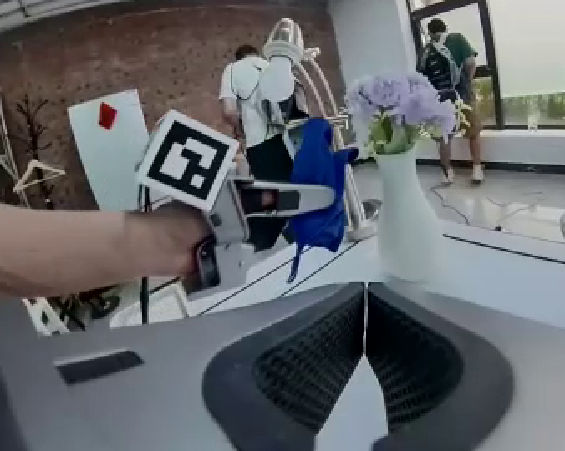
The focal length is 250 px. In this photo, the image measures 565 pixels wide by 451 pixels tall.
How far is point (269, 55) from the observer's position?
0.306m

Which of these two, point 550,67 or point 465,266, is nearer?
point 465,266

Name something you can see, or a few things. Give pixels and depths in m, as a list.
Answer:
- flower pot [407, 221]: 0.321 m

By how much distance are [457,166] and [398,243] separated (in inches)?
107.45

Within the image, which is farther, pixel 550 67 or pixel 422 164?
pixel 422 164

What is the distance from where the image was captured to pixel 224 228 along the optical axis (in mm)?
224

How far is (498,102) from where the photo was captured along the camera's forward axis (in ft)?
5.625

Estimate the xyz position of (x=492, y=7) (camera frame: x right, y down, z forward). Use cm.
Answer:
(190.0, -209.3, 126.4)

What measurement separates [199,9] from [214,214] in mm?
3081

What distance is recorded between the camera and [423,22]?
1.958 metres

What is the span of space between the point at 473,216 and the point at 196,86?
9.491 ft

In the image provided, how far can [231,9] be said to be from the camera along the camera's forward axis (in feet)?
7.509

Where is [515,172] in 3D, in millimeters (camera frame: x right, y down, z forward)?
(2258, -418, 1750)

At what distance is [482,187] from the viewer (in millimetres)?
1816

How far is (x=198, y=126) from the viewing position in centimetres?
20.6

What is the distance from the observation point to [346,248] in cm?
50.0

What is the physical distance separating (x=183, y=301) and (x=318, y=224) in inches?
11.32

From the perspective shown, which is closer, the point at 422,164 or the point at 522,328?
the point at 522,328
